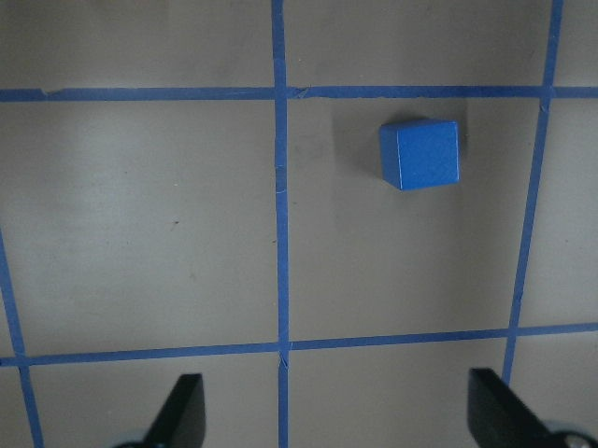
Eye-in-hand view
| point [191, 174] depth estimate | 37 centimetres. |
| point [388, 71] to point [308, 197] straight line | 13 centimetres. |
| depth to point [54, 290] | 39 centimetres. |
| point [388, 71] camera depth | 37 centimetres. |
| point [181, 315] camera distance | 41 centimetres. |
